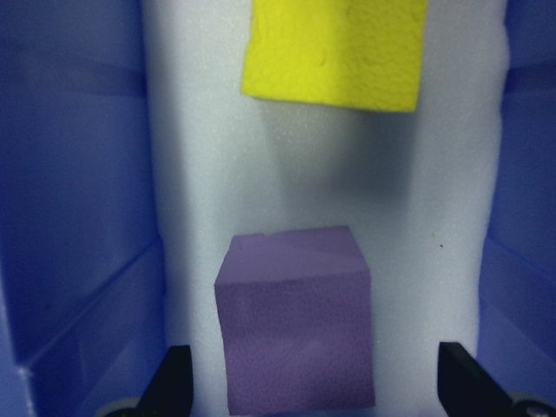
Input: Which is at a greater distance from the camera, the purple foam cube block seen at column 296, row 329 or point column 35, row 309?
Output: The purple foam cube block seen at column 296, row 329
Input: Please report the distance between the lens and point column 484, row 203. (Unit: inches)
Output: 7.8 inches
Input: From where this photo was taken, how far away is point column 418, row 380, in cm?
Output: 21.9 centimeters
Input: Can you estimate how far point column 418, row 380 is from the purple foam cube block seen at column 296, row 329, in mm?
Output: 108 millimeters
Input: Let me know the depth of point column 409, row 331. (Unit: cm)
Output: 21.3 centimeters
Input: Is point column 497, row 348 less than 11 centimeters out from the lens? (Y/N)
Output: N
